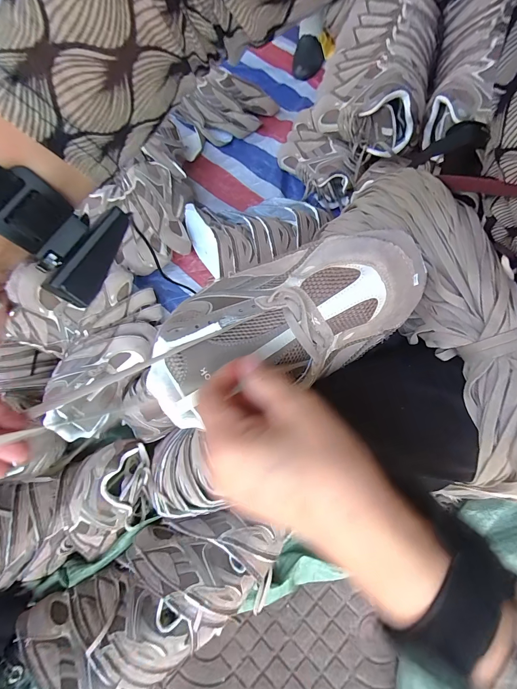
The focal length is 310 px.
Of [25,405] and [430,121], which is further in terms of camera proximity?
[25,405]

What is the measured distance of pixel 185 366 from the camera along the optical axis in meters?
0.25

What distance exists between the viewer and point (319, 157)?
0.74 meters

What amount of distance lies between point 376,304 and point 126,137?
0.690ft

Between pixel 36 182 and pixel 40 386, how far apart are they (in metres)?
0.70

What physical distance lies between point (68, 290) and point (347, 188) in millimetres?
704

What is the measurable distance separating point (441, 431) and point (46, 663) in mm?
775

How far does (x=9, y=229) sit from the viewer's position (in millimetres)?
158

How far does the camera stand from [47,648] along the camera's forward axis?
1.977 feet

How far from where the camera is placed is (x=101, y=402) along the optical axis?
2.216 ft

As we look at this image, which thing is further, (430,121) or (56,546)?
(56,546)

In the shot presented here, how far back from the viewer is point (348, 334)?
0.910 ft

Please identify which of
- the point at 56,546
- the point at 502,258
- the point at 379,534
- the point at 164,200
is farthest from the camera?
the point at 164,200

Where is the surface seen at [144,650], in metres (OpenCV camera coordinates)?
(-0.183, 0.496, 0.548)

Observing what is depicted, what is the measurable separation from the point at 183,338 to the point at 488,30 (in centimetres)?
77.7

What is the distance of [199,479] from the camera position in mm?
575

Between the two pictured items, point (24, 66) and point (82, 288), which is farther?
point (82, 288)

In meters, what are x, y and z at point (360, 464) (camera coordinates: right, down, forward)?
(0.049, 0.056, 0.147)

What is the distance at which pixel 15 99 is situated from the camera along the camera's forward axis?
5.53 inches

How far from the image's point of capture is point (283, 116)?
953mm

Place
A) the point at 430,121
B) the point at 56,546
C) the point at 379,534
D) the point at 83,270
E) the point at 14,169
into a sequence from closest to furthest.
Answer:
the point at 379,534, the point at 14,169, the point at 83,270, the point at 430,121, the point at 56,546

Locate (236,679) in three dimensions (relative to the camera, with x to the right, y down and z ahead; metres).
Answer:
(-0.041, 0.677, 0.675)

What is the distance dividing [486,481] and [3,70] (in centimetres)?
43.0
